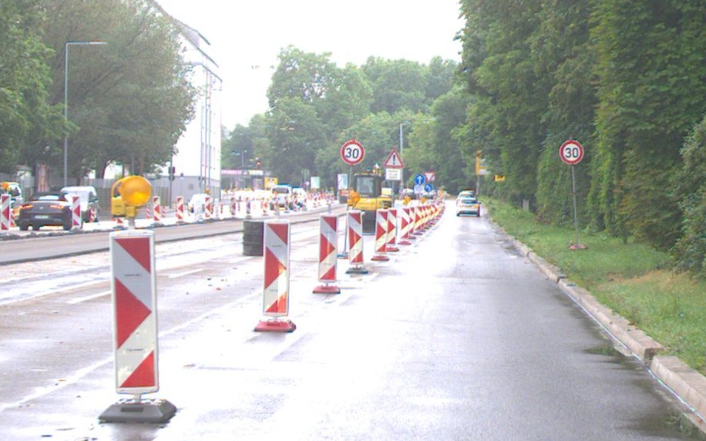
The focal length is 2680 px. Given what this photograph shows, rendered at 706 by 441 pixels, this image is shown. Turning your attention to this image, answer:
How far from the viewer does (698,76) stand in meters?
44.1

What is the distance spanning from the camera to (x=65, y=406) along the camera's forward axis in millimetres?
19193

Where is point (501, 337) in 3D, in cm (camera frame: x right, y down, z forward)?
(166, 131, 3001)

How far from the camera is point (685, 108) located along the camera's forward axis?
44.2m

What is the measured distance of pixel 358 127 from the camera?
6738cm

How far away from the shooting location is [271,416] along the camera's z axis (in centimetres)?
1813

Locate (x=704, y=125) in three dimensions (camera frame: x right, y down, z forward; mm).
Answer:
(5764, -1558, 43877)

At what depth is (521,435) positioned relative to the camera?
17.6 meters

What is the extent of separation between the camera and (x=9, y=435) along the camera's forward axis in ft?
56.3

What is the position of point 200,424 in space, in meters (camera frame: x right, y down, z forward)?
(-1.03, 1.37, 18.11)

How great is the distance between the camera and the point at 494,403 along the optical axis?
20239mm

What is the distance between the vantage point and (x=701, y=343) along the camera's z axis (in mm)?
26370
